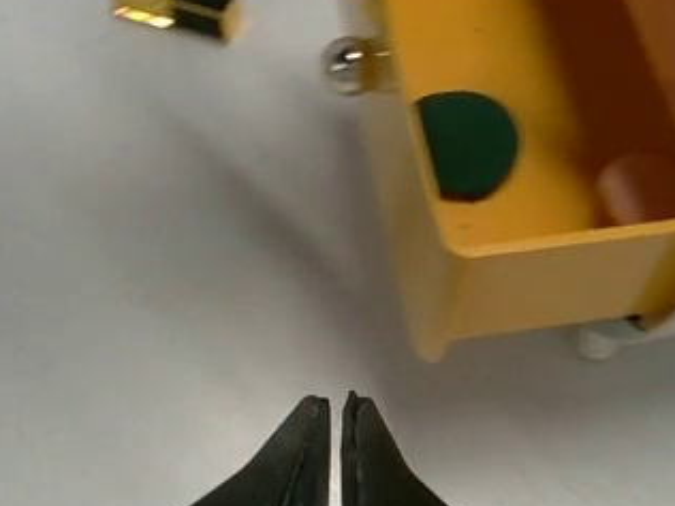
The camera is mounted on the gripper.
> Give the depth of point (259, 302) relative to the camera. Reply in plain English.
Depth: 43.0 centimetres.
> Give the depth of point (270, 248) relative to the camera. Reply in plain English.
Depth: 44.7 centimetres.
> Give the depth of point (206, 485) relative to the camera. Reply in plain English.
Depth: 38.2 centimetres.
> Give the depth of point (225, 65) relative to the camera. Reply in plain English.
Depth: 51.1 centimetres.
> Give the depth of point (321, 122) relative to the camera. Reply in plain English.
Depth: 49.0 centimetres.
